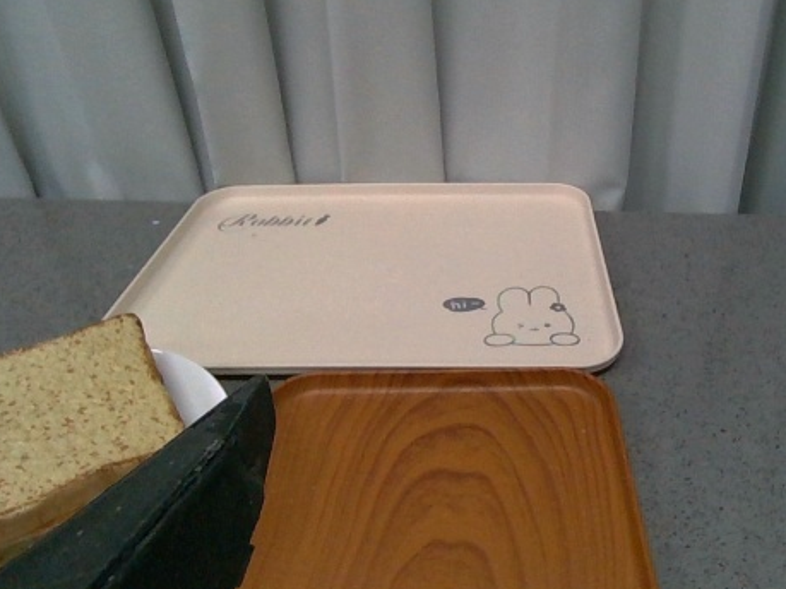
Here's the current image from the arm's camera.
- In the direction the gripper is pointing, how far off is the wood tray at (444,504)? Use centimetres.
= 17.2
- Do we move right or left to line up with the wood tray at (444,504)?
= left
